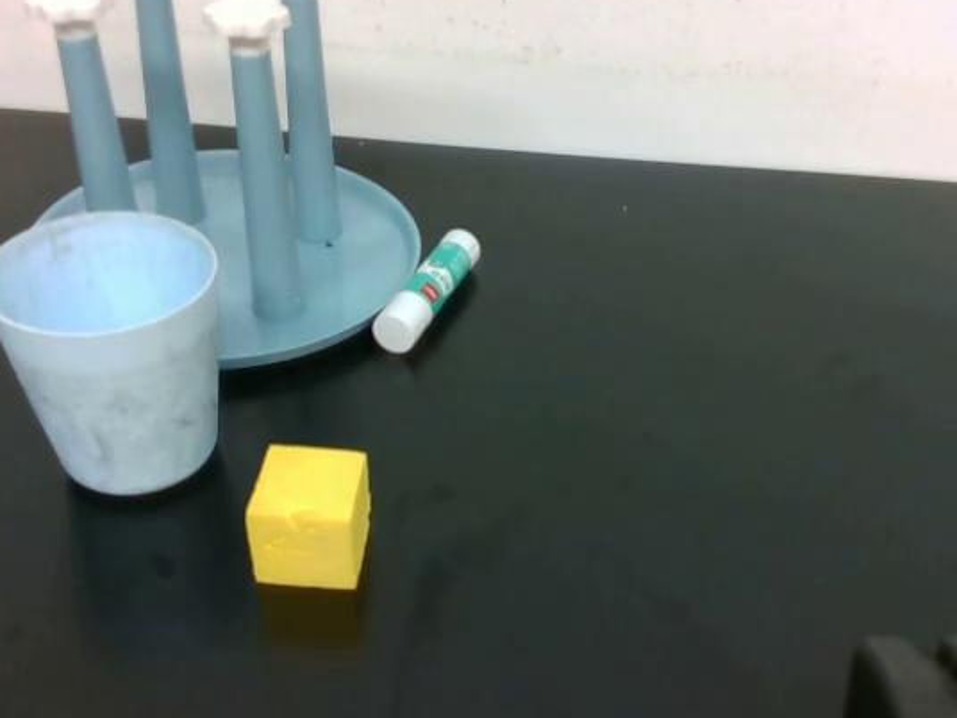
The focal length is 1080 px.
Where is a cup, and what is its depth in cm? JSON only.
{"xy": [104, 354], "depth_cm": 34.3}
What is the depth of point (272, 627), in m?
0.349
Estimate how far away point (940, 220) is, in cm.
57.4
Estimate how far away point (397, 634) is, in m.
0.350
